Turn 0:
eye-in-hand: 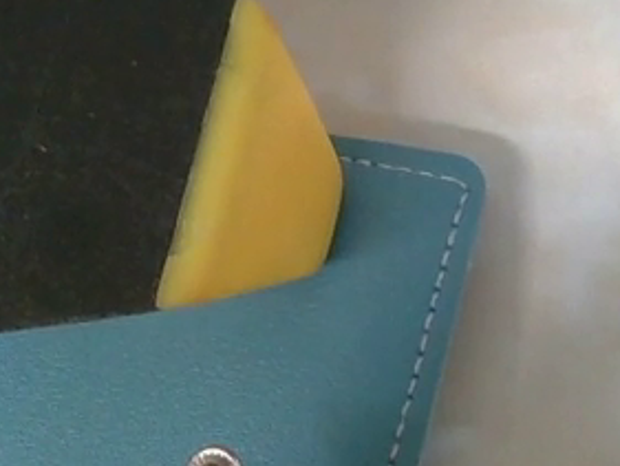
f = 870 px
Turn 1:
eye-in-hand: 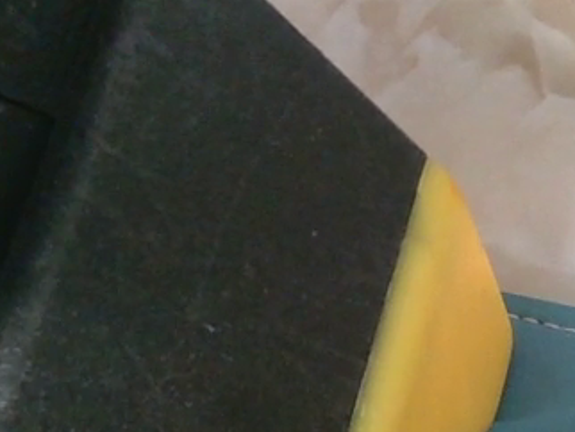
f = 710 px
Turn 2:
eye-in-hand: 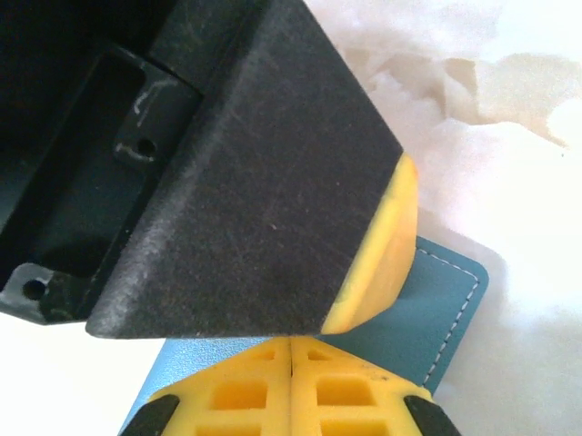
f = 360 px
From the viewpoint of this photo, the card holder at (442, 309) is 9.0cm away.
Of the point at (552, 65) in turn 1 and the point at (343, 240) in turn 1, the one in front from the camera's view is the point at (343, 240) in turn 1.
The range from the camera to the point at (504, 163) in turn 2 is 10.3cm.
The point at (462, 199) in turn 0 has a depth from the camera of 12.4cm.
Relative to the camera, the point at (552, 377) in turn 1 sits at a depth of 9.9cm.
